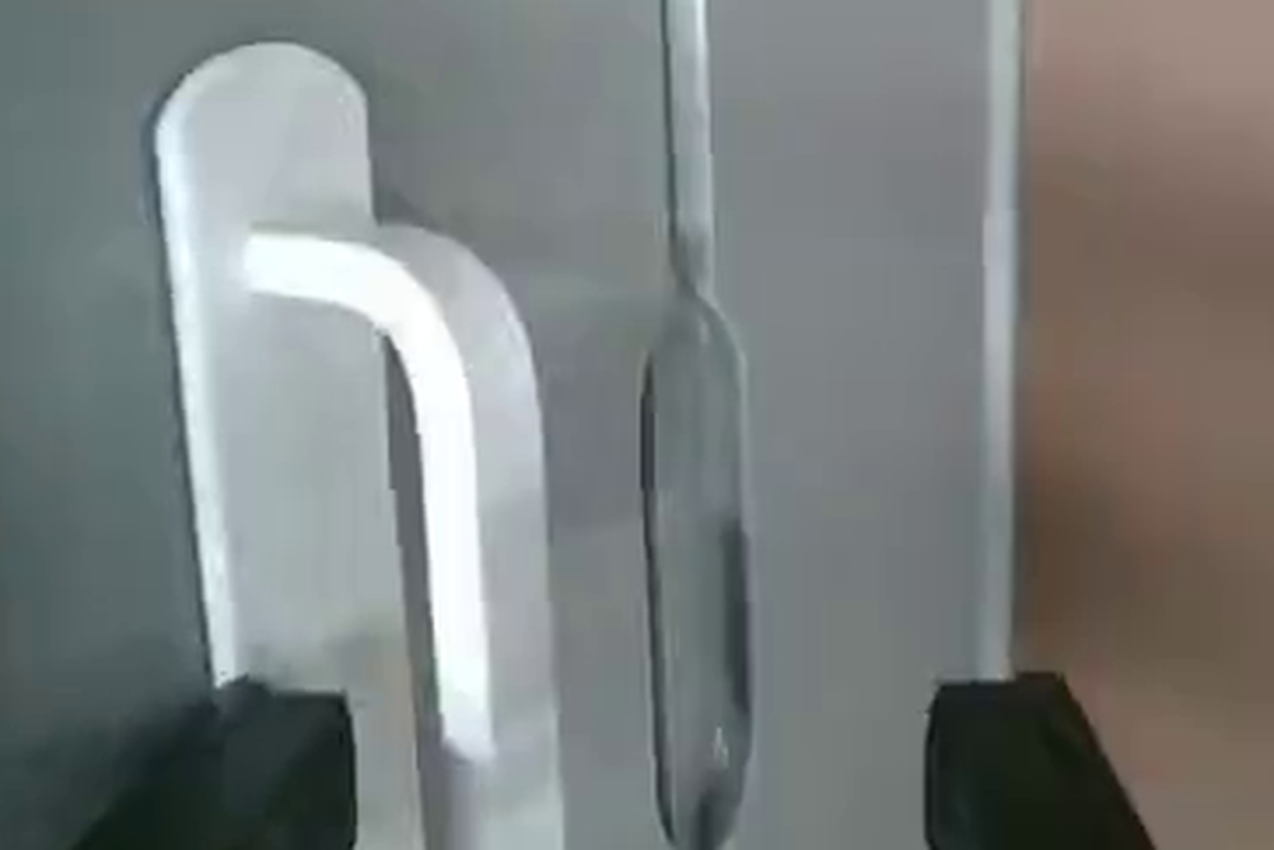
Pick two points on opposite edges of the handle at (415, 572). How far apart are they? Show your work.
Physical span ≈ 3.9 cm
Opposite edges: (203, 595), (548, 559)
Apparent span = √((548 − 203)² + (595 − 559)²) = 347 px
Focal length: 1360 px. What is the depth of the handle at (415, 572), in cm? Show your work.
Distance = focal length × physical span ÷ apparent span = 1360 × 3.9 ÷ 347 = 15.3 cm
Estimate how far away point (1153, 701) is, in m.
0.38
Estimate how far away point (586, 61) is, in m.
0.21
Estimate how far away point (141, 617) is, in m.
0.15
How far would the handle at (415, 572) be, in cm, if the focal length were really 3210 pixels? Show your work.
Distance = focal length × physical span ÷ apparent span = 3210 × 3.9 ÷ 347 = 36.1 cm
